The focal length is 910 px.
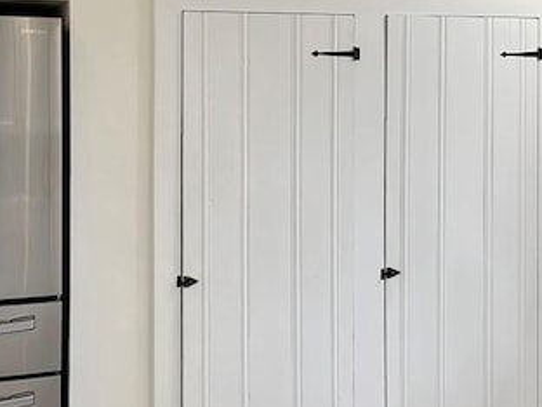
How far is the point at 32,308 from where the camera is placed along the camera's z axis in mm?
2972

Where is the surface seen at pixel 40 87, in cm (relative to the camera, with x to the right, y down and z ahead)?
(-75, -38, 293)

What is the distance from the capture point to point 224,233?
324 cm

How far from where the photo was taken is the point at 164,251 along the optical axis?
318 centimetres

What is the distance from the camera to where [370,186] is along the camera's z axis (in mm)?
3438

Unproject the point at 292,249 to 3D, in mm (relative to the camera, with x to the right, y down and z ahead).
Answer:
(77, 168, 3333)

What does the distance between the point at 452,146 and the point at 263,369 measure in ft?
3.63

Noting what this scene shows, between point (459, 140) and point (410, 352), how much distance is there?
82cm

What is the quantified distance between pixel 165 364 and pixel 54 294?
476 millimetres

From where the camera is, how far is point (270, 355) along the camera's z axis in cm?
331

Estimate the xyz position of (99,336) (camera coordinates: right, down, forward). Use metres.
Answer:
(-0.59, 0.46, 3.12)

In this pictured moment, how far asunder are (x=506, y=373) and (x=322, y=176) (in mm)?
1097

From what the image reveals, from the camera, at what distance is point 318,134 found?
11.0 ft

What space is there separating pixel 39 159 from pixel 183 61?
0.62 metres

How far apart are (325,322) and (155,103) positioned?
1014mm

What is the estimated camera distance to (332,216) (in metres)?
3.38

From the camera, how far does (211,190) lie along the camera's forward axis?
127 inches

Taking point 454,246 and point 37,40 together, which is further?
point 454,246

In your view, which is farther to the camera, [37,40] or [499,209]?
[499,209]

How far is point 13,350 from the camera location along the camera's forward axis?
9.68 feet
